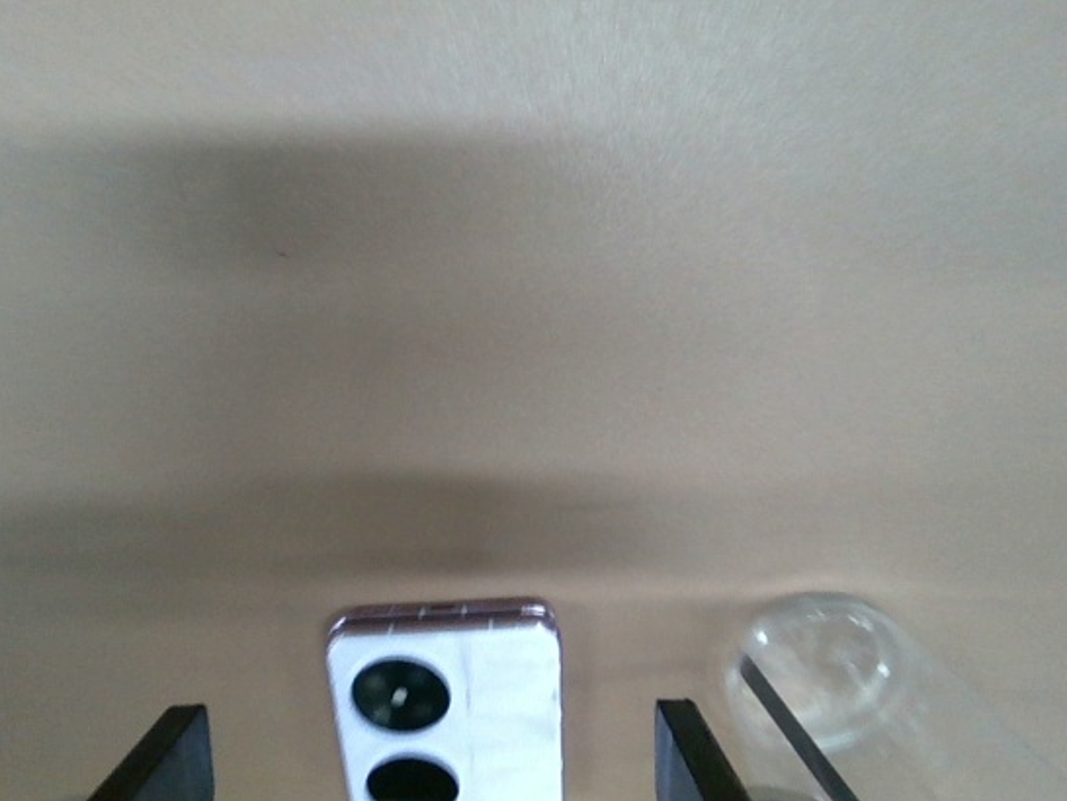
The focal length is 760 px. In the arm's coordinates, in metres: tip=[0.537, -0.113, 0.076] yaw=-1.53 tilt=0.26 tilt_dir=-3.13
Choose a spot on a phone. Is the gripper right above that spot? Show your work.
Phone: pixel (446, 688)
Where the gripper would land: (447, 539)
Gap right in the image ≈ -0.002 m
Gap up in the image ≈ -0.048 m
Image right, in the arm's axes = (cos(yaw), sin(yaw)) = (cos(-1.53), sin(-1.53)) = (0.041, -0.999)
Image up, in the arm's axes = (-sin(yaw), cos(yaw)) = (0.999, 0.041)
Move = gap right · image right + gap up · image up = -0.002 · (0.041, -0.999) + (-0.048) · (0.999, 0.041) = (-0.048, 0.000) m
Goal = tip + move = (0.537, -0.113) + (-0.048, 0.000) = (0.489, -0.113) m
Distance to move = √((-0.048)² + 0.000²) = 0.048 m
Lined up (within 0.02 m)? 0.048 ≥ 0.02, so no
